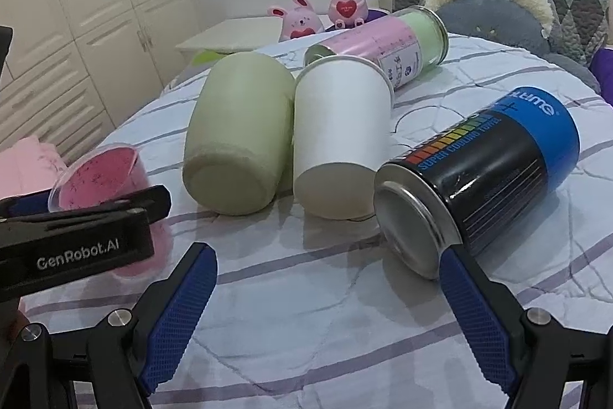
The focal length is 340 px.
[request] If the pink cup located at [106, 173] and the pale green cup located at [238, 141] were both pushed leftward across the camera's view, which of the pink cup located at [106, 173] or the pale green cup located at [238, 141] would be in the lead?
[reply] the pink cup
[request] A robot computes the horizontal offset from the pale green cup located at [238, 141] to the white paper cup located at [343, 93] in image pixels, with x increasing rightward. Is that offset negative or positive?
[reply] positive
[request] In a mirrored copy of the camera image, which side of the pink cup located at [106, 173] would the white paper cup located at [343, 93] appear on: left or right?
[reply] left
